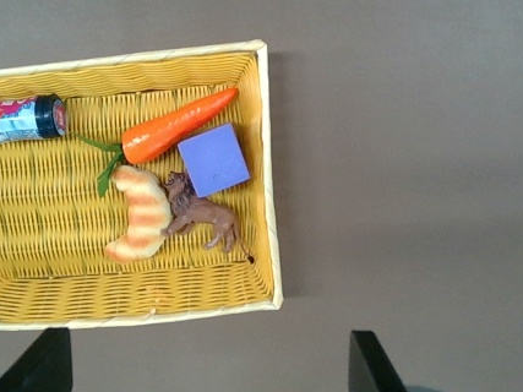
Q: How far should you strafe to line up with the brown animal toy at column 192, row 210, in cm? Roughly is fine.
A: left 5 centimetres
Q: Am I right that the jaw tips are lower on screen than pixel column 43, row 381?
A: no
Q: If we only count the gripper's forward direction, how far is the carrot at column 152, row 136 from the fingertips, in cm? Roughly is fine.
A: approximately 37 centimetres
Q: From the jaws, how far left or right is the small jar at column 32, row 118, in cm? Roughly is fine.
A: left 21 centimetres
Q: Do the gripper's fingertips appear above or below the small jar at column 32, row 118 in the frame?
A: below
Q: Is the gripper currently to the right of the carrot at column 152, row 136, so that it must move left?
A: yes
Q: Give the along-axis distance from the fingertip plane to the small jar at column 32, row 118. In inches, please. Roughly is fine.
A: approximately 14 inches
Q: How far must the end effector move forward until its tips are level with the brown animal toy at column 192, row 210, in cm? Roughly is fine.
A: approximately 37 centimetres
